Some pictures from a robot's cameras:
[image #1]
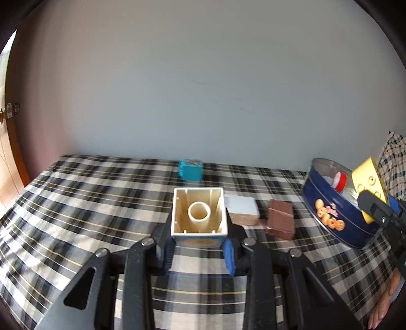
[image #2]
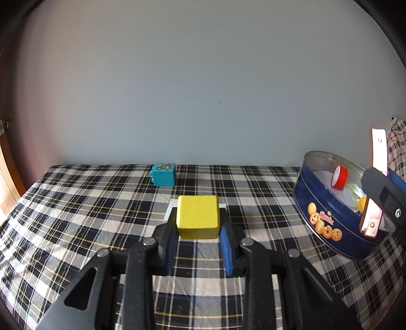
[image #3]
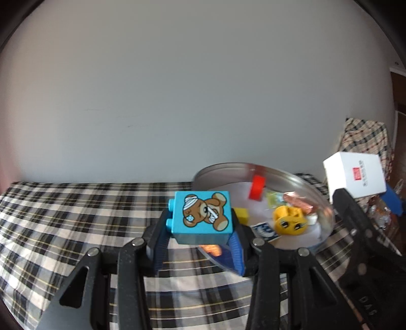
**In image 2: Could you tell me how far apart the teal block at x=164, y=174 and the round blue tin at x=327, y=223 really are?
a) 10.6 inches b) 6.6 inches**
a

